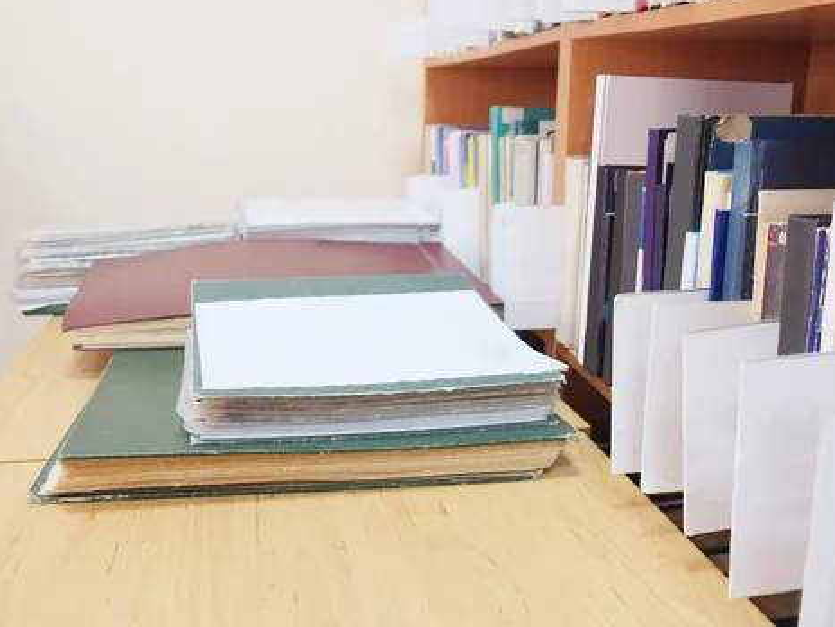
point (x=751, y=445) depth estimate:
34.6 in
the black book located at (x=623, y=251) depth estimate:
47.5 in
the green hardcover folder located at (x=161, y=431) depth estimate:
43.3 in
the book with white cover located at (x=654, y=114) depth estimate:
47.9 in
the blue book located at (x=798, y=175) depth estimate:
39.1 in
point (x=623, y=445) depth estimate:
41.6 in
